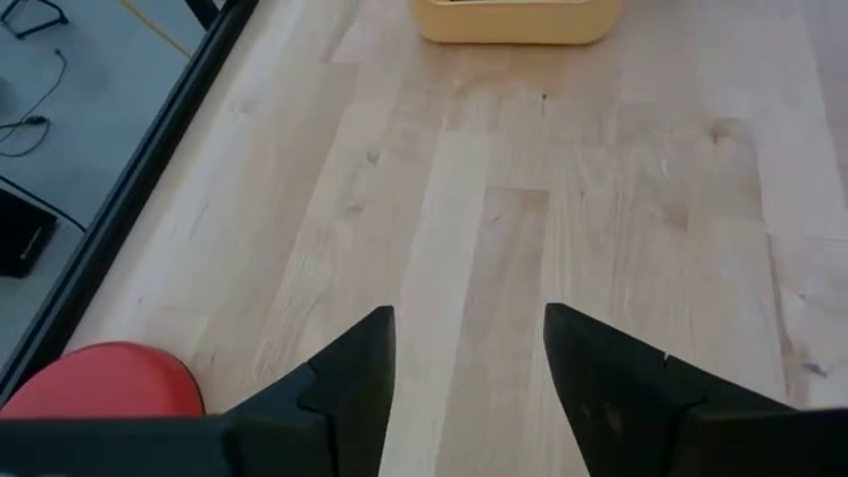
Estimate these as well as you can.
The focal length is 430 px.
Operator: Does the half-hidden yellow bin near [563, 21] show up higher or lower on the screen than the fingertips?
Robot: higher
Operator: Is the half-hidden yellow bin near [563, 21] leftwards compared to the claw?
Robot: no
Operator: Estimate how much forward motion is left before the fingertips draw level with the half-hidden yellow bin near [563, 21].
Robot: 296 mm
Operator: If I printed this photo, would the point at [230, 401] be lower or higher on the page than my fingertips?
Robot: lower
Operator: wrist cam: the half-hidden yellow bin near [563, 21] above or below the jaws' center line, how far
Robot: up 107 mm
